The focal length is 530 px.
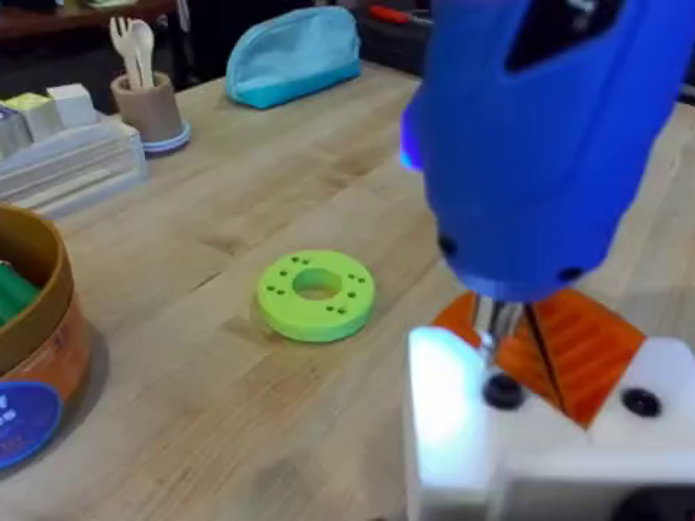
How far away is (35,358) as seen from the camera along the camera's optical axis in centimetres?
27.3

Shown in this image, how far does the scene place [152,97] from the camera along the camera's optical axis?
557 mm

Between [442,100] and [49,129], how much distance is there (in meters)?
0.508

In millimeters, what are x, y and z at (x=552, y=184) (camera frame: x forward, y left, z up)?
(81, -32, 12)

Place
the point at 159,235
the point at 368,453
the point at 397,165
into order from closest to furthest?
1. the point at 368,453
2. the point at 159,235
3. the point at 397,165

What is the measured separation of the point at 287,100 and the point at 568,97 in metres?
0.678

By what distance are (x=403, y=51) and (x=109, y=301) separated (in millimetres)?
593

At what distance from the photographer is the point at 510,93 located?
77 mm

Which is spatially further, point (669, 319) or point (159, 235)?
point (159, 235)

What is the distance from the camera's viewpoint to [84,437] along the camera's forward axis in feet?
1.044

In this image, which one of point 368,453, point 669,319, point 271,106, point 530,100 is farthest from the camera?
point 271,106

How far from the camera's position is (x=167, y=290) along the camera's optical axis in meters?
0.420

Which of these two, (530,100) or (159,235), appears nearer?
(530,100)

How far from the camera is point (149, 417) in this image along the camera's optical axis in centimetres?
33.0

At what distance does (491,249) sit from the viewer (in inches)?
3.67

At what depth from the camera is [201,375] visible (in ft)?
1.169

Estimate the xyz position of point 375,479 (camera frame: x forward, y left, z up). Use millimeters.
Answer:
(300, -16, -125)

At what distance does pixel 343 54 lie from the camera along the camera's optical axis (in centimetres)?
75.9

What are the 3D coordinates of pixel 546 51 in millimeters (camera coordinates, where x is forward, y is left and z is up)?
(74, -29, 30)

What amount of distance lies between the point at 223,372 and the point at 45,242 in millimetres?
133

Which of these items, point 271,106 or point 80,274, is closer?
point 80,274

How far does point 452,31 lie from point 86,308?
389 millimetres

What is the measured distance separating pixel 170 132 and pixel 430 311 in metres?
0.356
